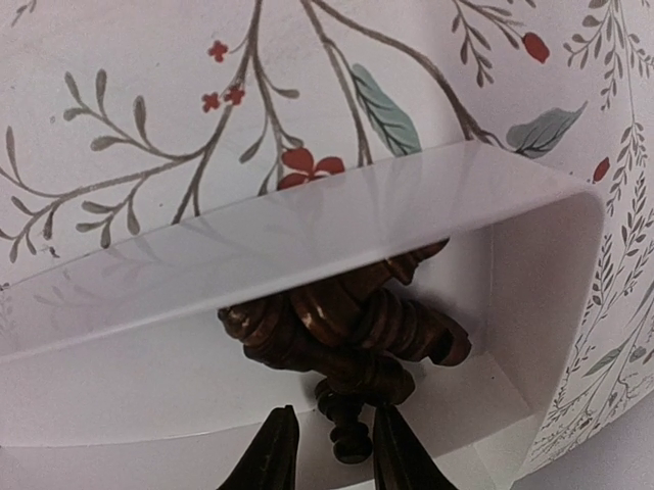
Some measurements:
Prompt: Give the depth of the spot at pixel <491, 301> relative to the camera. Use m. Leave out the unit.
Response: 0.102

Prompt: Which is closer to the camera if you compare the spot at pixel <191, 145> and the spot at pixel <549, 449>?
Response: spot at pixel <191, 145>

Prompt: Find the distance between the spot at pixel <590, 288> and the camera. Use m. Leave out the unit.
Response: 0.057

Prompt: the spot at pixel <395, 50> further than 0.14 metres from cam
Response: No.

